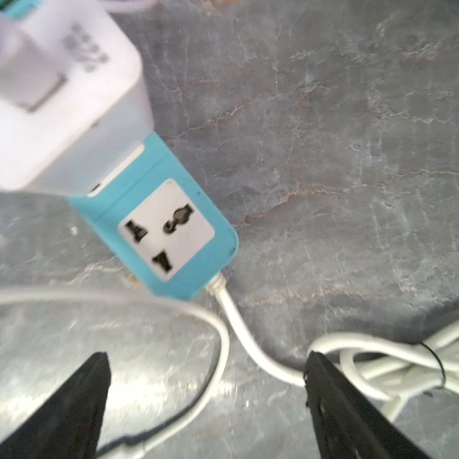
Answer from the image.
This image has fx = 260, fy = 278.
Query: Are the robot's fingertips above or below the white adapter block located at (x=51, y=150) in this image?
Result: below
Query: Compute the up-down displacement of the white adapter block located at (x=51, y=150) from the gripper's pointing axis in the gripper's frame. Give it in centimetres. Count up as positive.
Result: 7
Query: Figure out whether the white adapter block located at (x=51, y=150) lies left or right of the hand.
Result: left
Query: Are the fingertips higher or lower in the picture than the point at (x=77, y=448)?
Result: higher
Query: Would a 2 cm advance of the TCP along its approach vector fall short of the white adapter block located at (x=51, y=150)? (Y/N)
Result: N
